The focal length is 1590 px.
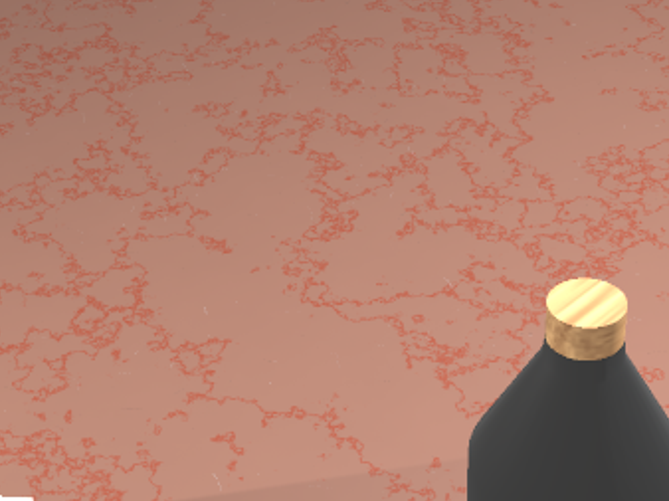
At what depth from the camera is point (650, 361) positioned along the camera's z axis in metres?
1.044

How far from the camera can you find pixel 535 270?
44.46 inches

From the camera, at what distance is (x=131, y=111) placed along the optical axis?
1.331m

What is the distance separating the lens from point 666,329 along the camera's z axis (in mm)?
1070

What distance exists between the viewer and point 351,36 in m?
1.418

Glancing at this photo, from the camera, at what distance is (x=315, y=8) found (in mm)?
1464
